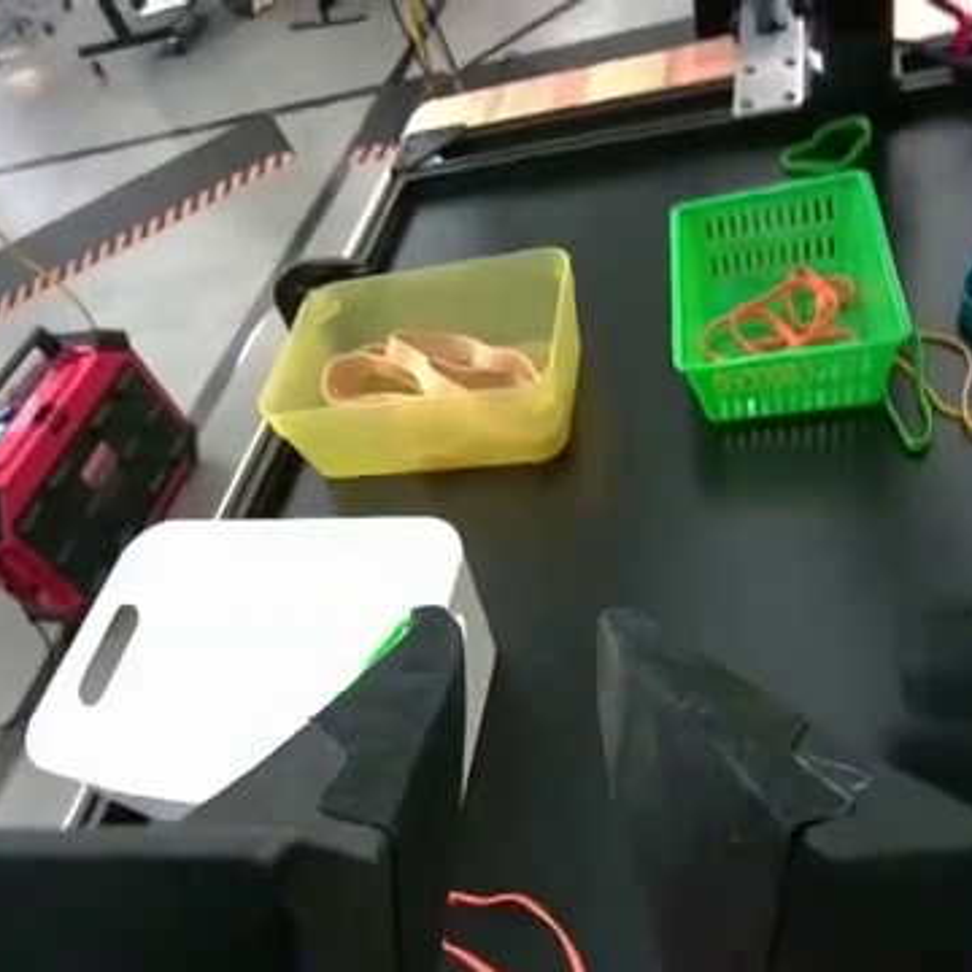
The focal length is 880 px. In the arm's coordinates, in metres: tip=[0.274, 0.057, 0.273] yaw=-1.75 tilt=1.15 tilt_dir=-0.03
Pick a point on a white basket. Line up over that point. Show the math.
White basket: at (257, 649)
Going straight down, the gripper lands: below the picture
Gap right in the picture ≈ -0.213 m
Gap up in the picture ≈ 0.217 m
Picture right, in the arm's axes = (cos(yaw), sin(yaw)) = (cos(-1.75), sin(-1.75)) = (-0.178, -0.984)
Picture up, in the arm's axes = (-sin(yaw), cos(yaw)) = (0.984, -0.178)
Move = gap right · picture right + gap up · picture up = -0.213 · (-0.178, -0.984) + 0.217 · (0.984, -0.178) = (0.251, 0.171) m
Goal = tip + move = (0.274, 0.057) + (0.251, 0.171) = (0.525, 0.228) m
Length of the move = √(0.251² + 0.171²) = 0.304 m
Lined up already (within 0.02 m)? 0.304 ≥ 0.02, so no
